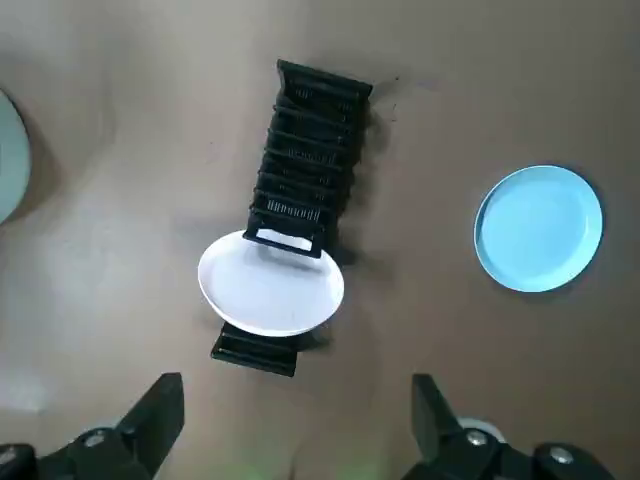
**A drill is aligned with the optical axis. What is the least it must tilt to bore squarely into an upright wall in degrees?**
About 80 deg

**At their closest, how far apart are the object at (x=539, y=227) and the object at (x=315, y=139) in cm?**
About 18.8 centimeters

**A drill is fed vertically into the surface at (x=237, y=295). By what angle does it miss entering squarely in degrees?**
About 74 deg

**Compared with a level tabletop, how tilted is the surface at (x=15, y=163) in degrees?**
About 89 deg

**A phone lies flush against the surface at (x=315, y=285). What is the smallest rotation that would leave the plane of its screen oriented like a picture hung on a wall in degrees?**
About 22 deg

